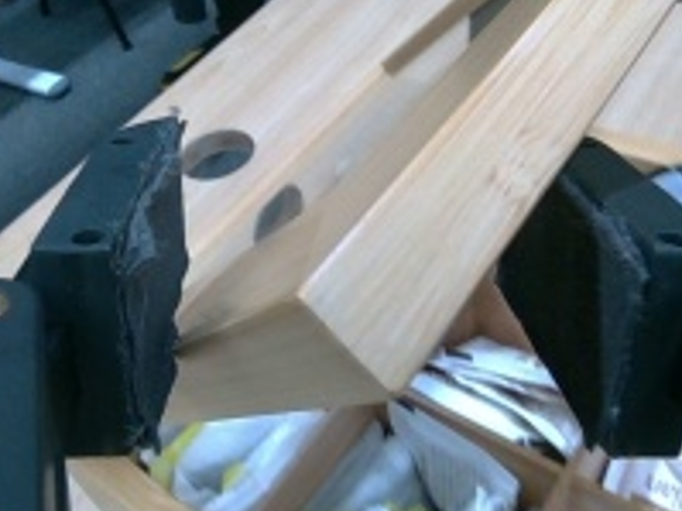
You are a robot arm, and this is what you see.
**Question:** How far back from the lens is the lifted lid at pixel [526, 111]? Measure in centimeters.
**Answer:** Roughly 8.4 cm.

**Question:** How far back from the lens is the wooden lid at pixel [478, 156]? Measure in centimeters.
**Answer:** Roughly 7.9 cm.

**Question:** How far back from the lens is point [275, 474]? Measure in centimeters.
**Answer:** Roughly 24.2 cm.

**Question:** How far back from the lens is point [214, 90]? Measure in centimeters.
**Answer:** Roughly 51.7 cm.

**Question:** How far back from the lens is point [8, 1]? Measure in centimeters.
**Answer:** Roughly 223.7 cm.

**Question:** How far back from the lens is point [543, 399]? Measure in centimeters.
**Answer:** Roughly 24.9 cm.

